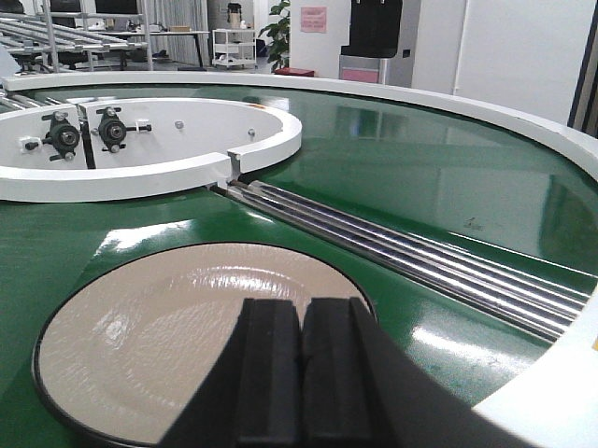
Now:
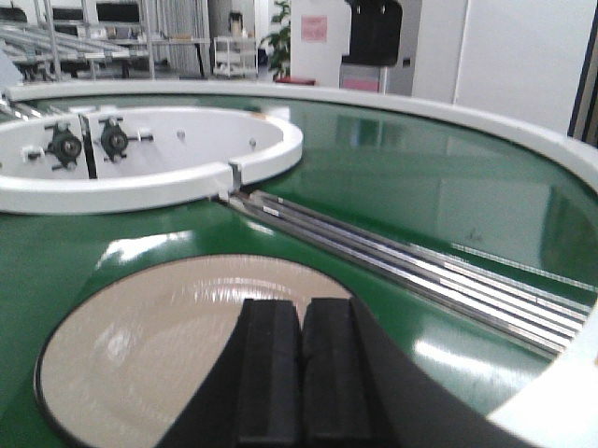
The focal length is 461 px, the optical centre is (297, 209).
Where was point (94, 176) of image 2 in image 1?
[92, 166]
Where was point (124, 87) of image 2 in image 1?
[122, 77]
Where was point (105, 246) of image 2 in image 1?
[103, 234]
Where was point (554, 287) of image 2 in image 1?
[553, 274]
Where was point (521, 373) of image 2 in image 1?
[520, 357]
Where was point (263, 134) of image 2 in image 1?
[262, 125]
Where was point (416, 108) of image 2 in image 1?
[415, 98]
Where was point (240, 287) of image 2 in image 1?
[239, 275]
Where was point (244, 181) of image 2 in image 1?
[243, 171]
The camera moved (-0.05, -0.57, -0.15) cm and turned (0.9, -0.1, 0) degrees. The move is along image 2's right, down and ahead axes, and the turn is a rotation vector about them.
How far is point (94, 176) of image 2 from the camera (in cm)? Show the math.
Match in image 1: (92, 166)
Lens distortion: small
With the camera's turn undone = (92, 166) rotated by (-0.9, 0.1, 0) degrees = (93, 173)
Parallax in y = 173 - 176 = -3 px, too small to triangulate
Depth ≈ 107.9 cm
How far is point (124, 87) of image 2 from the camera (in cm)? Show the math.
Match in image 1: (122, 77)
Lens distortion: small
With the camera's turn undone = (122, 77) rotated by (-0.9, 0.1, 0) degrees = (124, 85)
Parallax in y = 85 - 87 = -2 px, too small to triangulate
Depth ≈ 154.8 cm
